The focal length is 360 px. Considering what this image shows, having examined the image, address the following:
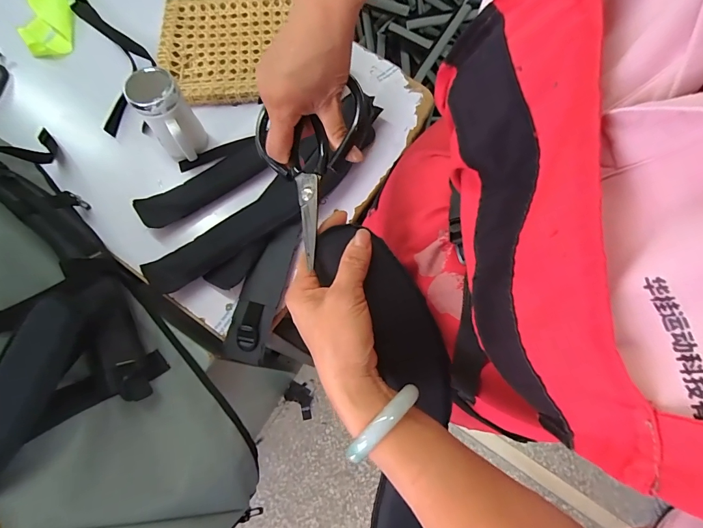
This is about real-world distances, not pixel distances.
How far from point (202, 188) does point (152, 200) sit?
0.08m

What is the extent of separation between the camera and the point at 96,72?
720 mm

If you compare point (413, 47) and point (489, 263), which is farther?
point (413, 47)

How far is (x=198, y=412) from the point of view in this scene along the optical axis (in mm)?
505

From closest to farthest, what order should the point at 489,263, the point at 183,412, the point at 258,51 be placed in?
the point at 489,263, the point at 183,412, the point at 258,51

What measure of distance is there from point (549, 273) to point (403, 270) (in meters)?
0.16

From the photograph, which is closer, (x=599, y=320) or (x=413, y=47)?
(x=599, y=320)

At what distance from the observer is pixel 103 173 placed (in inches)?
26.22

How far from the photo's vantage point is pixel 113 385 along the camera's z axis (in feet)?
1.55

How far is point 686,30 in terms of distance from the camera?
0.458 ft

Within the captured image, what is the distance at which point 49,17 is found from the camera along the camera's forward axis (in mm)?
735

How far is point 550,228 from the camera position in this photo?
0.17 m

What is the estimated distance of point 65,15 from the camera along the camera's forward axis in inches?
29.20

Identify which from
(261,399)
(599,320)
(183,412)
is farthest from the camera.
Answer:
(261,399)

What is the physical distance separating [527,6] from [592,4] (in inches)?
1.32

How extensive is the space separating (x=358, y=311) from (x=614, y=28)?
0.21m

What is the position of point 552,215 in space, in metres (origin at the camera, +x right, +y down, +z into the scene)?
(0.095, -0.023, 0.172)

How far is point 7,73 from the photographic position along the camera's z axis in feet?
2.33

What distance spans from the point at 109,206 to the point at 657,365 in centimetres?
79.2

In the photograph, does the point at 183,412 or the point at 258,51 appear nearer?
the point at 183,412

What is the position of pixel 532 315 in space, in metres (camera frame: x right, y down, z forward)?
(0.090, 0.025, 0.181)

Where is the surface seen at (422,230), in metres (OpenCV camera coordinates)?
(0.058, -0.027, 0.297)

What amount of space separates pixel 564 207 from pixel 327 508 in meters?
1.25
